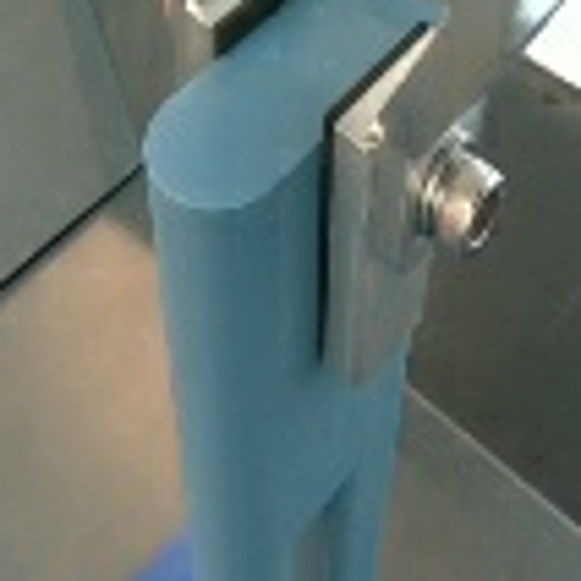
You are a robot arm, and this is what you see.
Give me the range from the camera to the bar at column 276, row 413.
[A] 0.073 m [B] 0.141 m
B
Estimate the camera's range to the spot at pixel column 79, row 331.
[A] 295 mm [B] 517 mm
B
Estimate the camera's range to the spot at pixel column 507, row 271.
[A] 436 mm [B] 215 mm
A
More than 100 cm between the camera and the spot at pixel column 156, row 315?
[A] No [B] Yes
A
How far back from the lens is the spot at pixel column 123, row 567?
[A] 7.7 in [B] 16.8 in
B
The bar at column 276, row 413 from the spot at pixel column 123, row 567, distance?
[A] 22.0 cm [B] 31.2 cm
B
